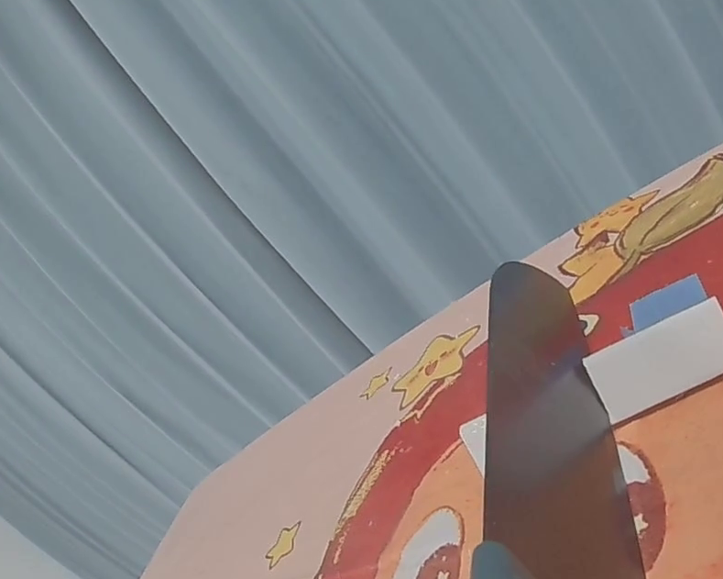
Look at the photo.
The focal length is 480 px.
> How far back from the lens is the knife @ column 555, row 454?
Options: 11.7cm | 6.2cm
11.7cm
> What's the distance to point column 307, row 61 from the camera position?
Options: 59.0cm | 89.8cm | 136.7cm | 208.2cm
89.8cm
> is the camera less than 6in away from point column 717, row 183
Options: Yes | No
No
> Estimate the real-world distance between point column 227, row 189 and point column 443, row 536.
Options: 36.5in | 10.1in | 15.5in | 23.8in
36.5in
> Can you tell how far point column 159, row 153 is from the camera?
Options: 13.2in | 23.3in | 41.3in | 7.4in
41.3in
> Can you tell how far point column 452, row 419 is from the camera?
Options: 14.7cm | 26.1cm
26.1cm
